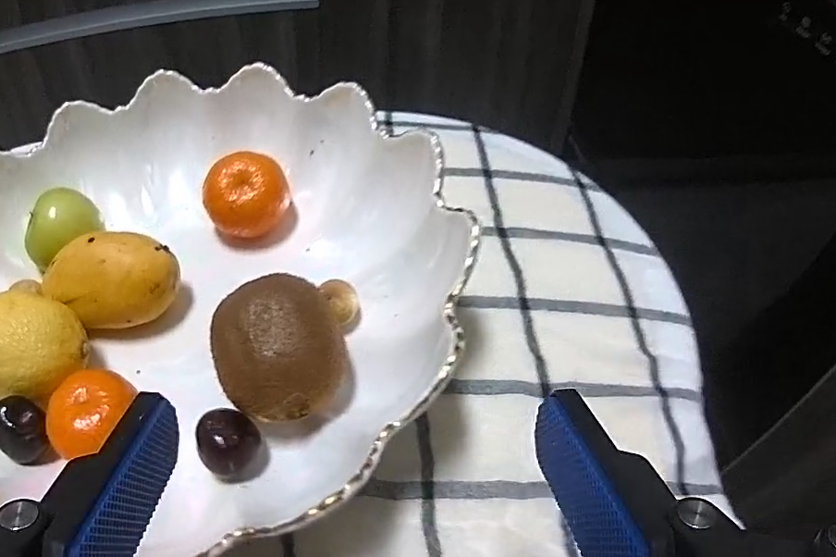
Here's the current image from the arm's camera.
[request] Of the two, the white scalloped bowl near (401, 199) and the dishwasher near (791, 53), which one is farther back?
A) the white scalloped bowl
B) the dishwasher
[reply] B
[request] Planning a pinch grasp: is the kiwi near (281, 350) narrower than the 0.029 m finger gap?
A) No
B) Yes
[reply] A
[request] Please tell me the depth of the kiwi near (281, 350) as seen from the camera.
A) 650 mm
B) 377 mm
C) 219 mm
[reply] C
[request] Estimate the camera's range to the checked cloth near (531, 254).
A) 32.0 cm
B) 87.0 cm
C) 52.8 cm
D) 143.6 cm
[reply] A
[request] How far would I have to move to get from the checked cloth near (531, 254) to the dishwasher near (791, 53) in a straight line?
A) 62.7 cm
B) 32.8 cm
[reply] B
